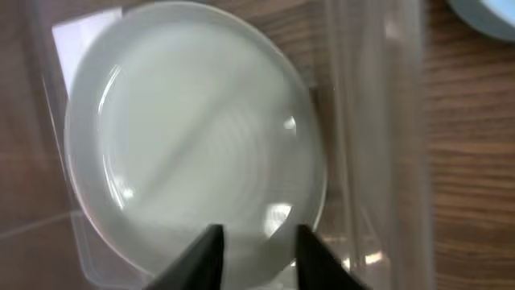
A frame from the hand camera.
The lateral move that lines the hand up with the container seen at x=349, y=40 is 6cm to the right.
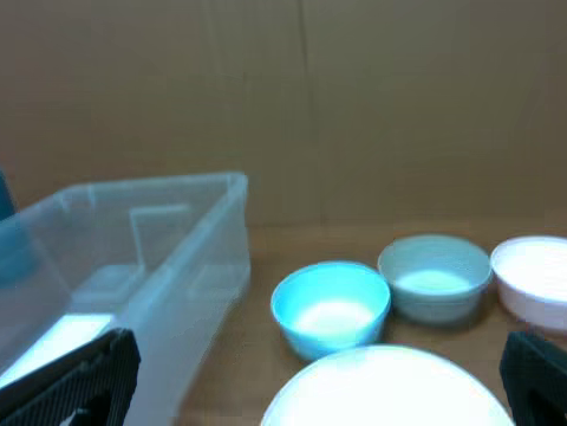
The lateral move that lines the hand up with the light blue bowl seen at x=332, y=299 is 2cm to the right.
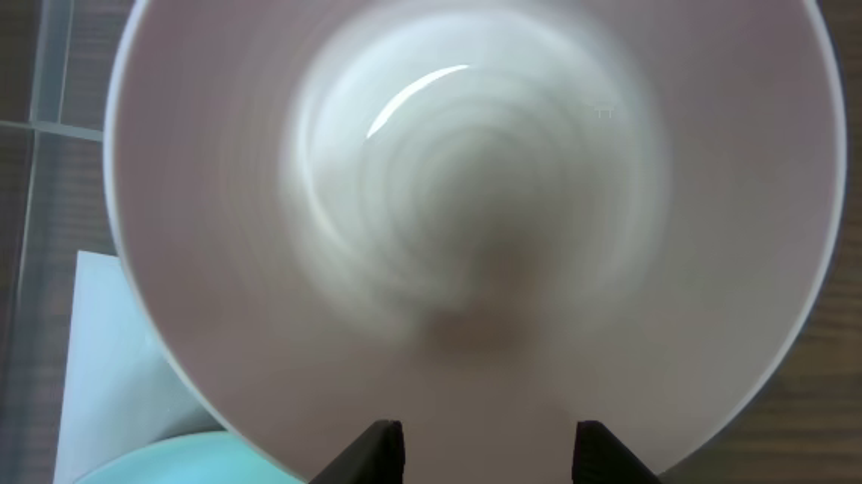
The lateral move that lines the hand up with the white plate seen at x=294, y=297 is 5cm to the left.
